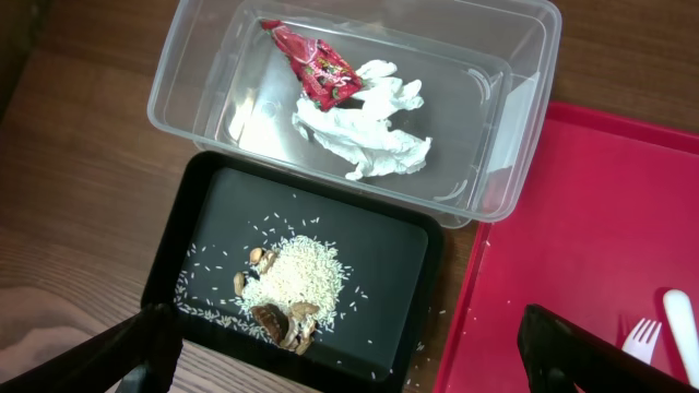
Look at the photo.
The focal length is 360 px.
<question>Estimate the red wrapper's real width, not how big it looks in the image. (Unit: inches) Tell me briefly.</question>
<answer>Close to 1.8 in.</answer>
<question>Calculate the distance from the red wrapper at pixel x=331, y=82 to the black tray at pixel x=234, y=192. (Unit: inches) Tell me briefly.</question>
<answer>Roughly 6.3 in.</answer>
